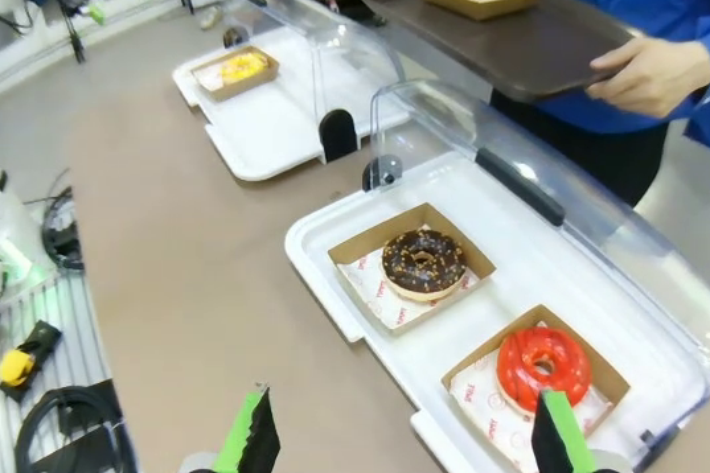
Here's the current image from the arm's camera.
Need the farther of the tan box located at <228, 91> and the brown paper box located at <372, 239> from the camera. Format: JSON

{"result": "tan box"}

